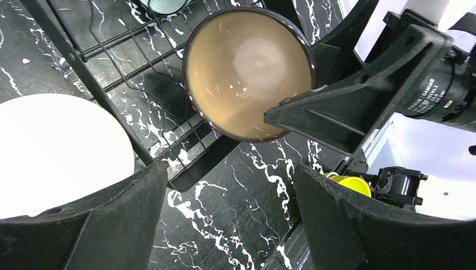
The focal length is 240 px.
how much further does the gripper need to advance to be level with the dish rack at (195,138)
A: 0.073 meters
B: 0.128 meters
B
The dish rack, relative to the gripper: left side or right side?
A: right
B: left
B
